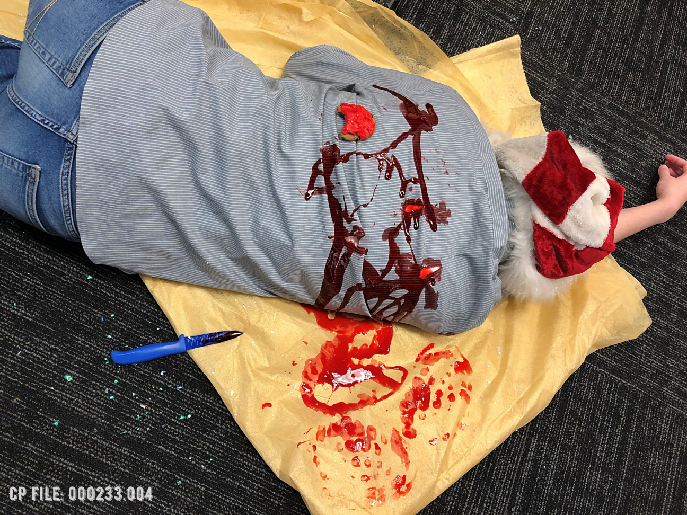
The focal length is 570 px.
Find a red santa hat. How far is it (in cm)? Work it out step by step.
Location: (555, 212)
Edges: (549, 297), (557, 131)
Apparent size = sqrt((557 - 549)**2 + (297 - 131)**2) = 166 px
Real size ~ 26.0 cm
Distance = focal length * real size / apparent size = 570 * 26.0 / 166 = 89.3 cm
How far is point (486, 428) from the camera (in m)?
1.035
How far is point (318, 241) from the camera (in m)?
0.850
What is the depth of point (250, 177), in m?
0.820
